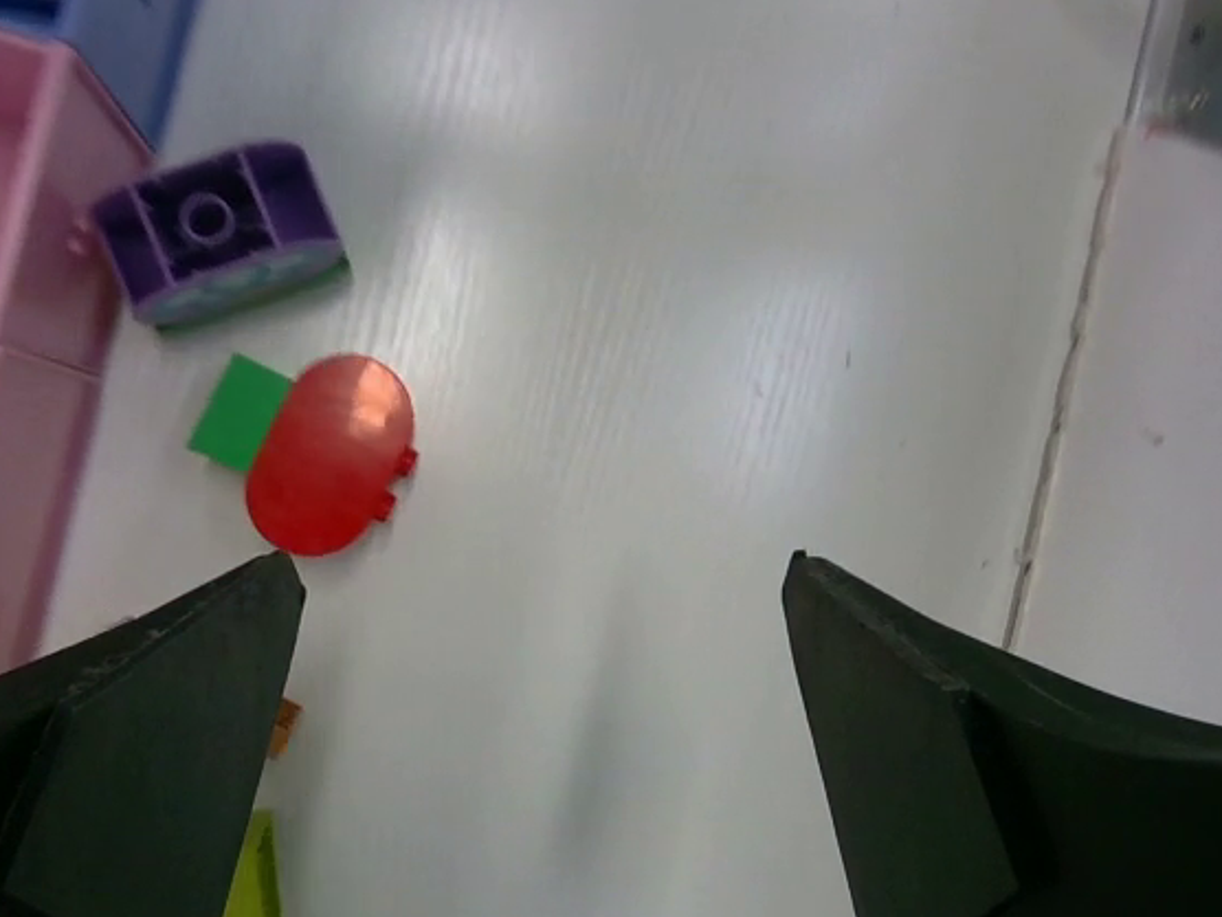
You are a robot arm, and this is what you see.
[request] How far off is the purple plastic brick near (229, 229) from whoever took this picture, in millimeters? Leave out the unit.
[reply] 236
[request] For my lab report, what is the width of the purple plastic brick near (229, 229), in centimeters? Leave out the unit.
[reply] 6.2
